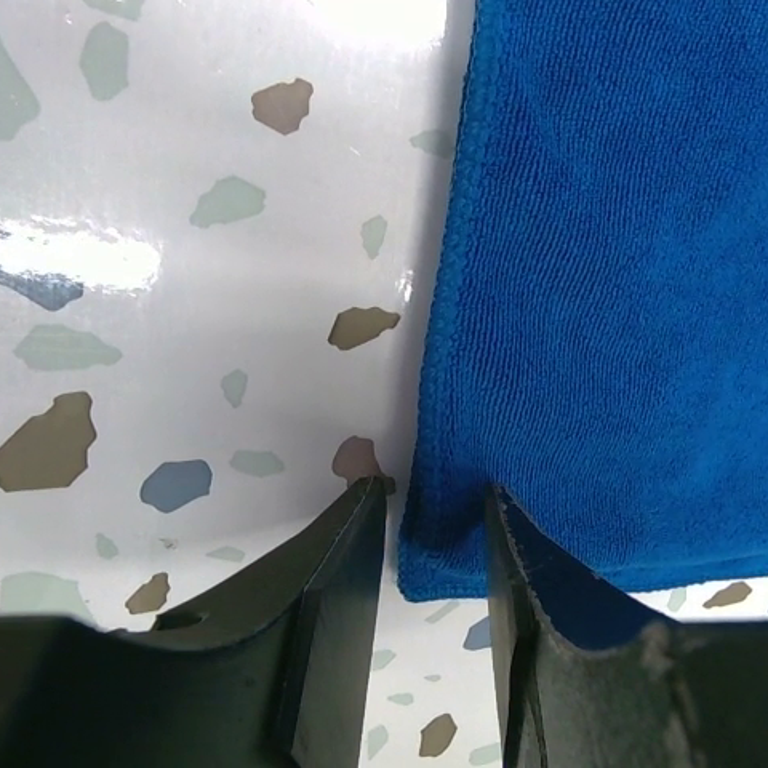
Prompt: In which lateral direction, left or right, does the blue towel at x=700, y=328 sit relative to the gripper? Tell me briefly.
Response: Easy: right.

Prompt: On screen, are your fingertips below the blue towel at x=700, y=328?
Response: Yes.

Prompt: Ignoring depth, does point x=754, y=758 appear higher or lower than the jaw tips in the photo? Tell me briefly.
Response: In the photo, point x=754, y=758 appears lower than the jaw tips.

